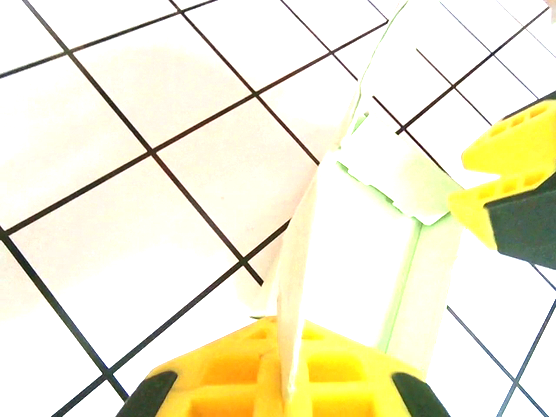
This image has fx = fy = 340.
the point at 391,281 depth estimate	9.9 inches
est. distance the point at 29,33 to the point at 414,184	11.8 inches
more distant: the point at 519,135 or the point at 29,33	the point at 29,33
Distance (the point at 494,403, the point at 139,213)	11.1 inches
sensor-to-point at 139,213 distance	8.8 inches
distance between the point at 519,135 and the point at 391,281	5.0 inches
